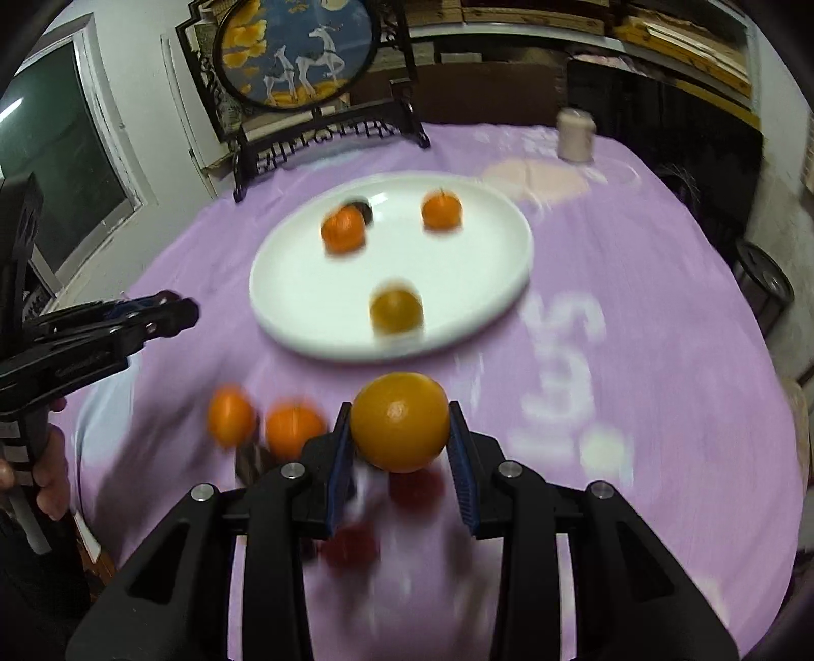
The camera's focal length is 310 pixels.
### I'm about to grab the yellow-orange orange. How wide is it?
1) 69 millimeters
2) 34 millimeters
2) 34 millimeters

### How far is it from the yellow-orange orange at (401,421) over to the pale jar at (575,135)?
1) 354 millimeters
2) 516 millimeters
2) 516 millimeters

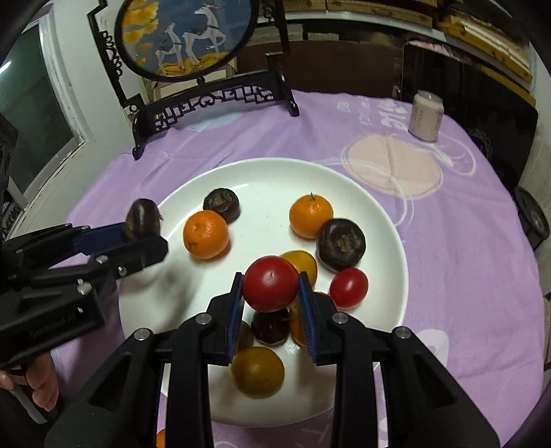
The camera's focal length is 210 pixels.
### I'm about to grab the red tomato. How wide is it?
1) 3 millimeters
2) 7 millimeters
3) 14 millimeters
4) 31 millimeters
4) 31 millimeters

### How far is it from the plate at (389,227) over to the red tomato at (270,283)?
1) 490 millimeters
2) 243 millimeters
3) 121 millimeters
4) 60 millimeters
3) 121 millimeters

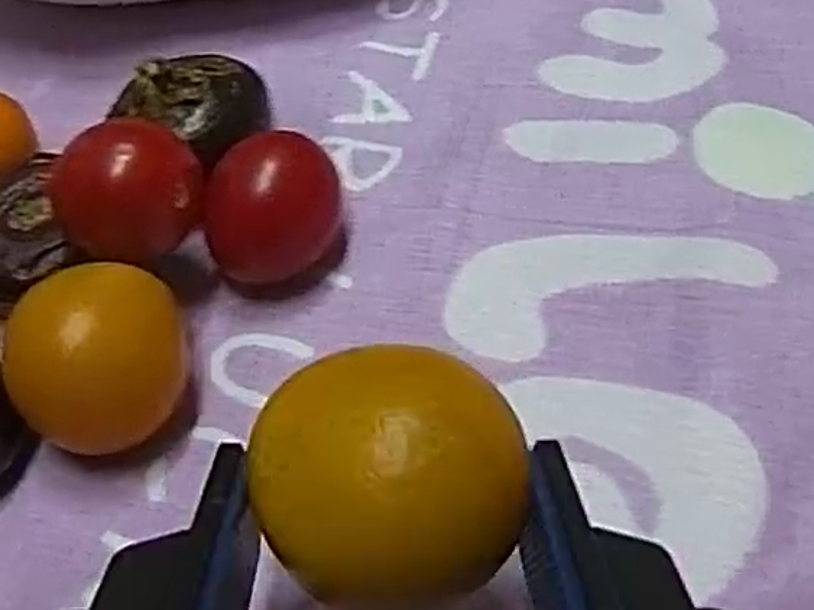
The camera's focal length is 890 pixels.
### I'm about to grab the smooth yellow-orange round fruit. How wide is it?
1) 22 millimeters
2) 35 millimeters
3) 55 millimeters
4) 14 millimeters
2) 35 millimeters

